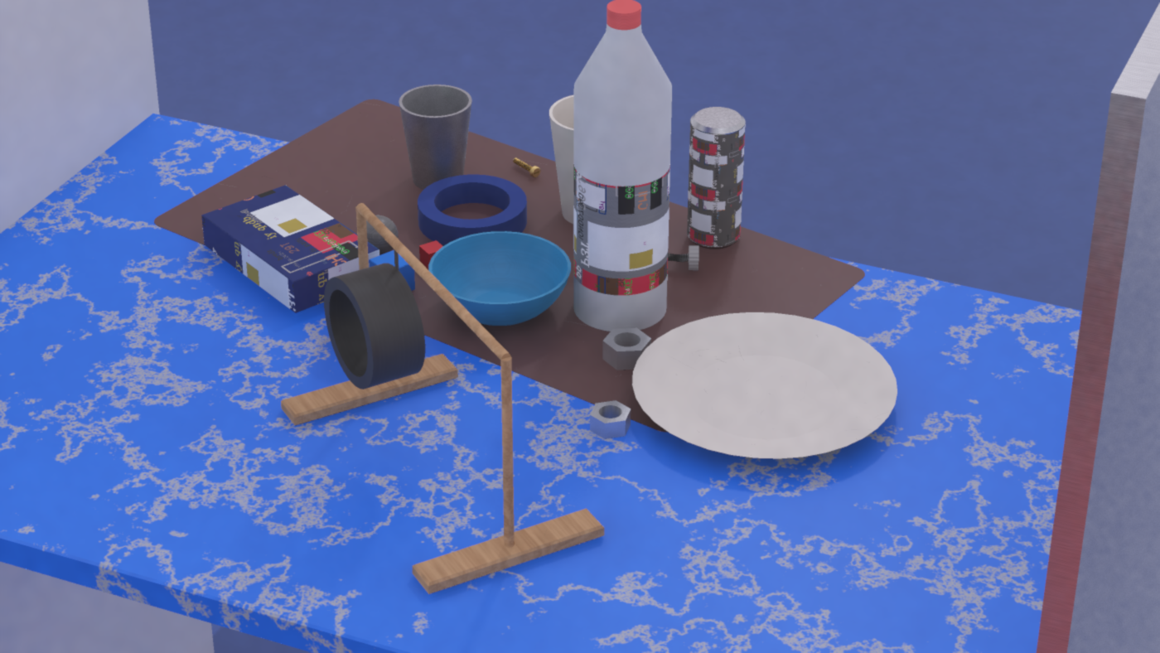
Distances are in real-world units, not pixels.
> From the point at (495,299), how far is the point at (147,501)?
Approximately 0.43 m
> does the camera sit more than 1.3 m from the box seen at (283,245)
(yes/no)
Yes
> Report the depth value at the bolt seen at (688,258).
Approximately 2.32 m
